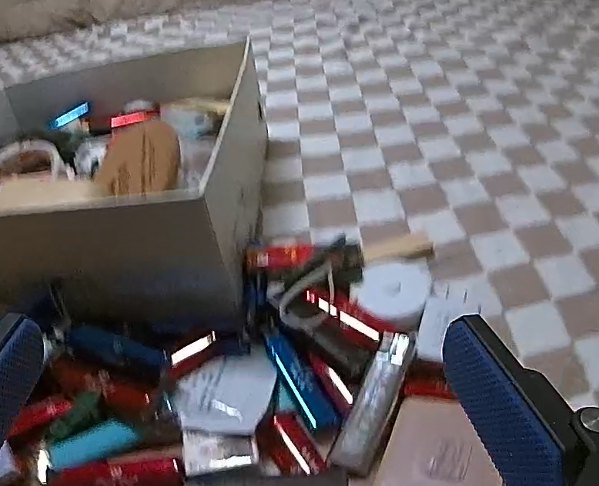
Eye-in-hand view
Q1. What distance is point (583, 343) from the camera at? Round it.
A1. around 26cm

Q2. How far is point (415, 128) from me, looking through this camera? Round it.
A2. around 49cm

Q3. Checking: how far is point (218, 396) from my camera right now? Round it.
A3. around 26cm

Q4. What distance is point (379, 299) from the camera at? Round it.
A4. around 31cm

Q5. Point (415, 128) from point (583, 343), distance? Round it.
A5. around 30cm

